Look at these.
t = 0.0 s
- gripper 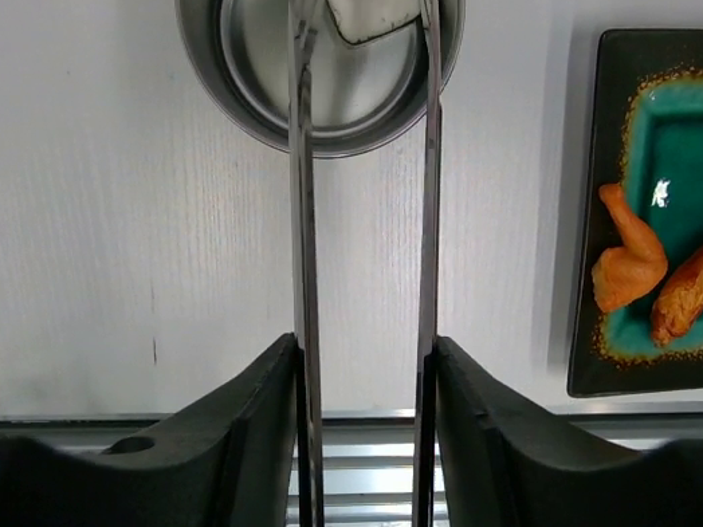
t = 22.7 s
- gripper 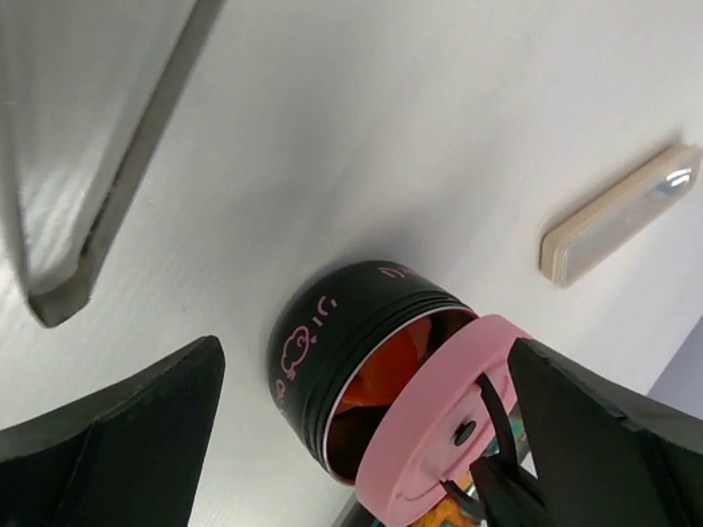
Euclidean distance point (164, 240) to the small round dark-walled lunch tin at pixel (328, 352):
90 mm
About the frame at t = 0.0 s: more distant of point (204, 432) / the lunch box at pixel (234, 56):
The lunch box at pixel (234, 56)
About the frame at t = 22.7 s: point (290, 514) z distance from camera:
375 mm
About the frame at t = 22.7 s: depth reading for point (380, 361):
268 mm
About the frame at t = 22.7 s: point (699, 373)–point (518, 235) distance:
659 mm
